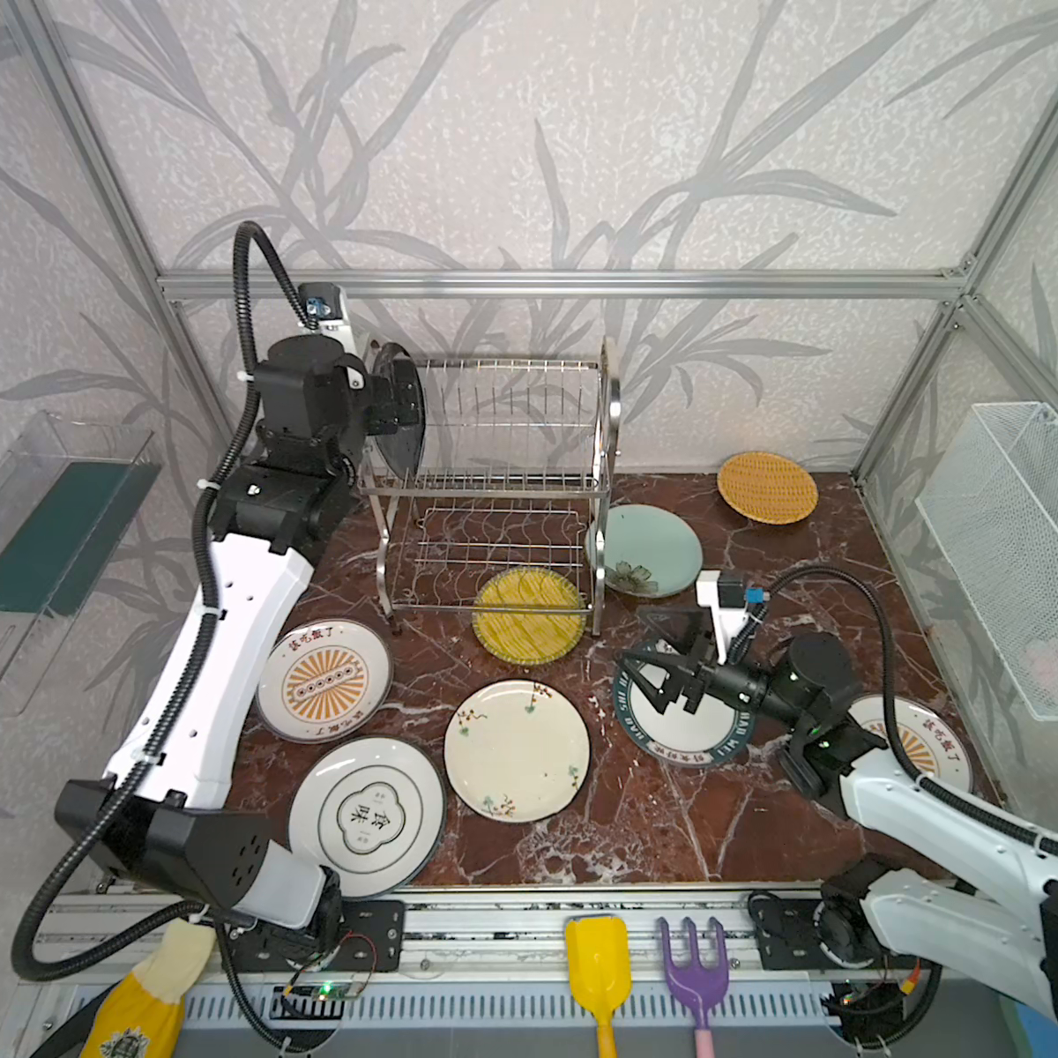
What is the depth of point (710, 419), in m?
1.210
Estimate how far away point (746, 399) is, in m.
1.177
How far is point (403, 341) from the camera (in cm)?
107.4
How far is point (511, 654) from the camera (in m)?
0.980
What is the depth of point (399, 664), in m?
0.995
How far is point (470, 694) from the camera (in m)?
0.941
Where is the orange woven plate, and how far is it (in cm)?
(758, 485), 123.1 cm
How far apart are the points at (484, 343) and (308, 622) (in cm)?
53.3
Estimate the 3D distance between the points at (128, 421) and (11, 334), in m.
0.226
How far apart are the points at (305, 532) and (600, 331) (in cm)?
72.2
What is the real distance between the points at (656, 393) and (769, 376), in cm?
19.6
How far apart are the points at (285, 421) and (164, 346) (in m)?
0.687
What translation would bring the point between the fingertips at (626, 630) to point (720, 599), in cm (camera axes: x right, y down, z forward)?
8.5, -4.3, -7.4
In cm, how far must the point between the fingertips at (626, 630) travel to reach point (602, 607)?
22.4
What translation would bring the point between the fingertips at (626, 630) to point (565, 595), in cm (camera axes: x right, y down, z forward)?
-5.0, -0.8, 31.9
